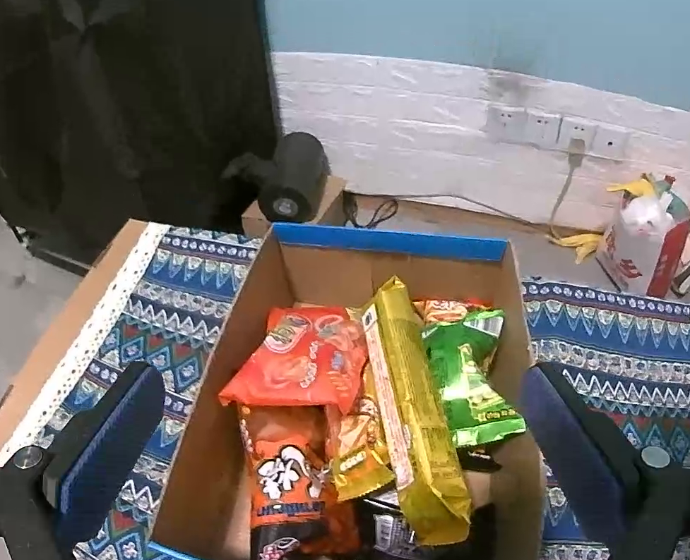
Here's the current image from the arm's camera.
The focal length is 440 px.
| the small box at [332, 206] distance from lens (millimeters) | 1023 |
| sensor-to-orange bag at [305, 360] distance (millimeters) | 302 |
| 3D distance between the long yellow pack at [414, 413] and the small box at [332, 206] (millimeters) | 800 |
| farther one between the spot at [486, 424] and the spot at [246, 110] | spot at [246, 110] |
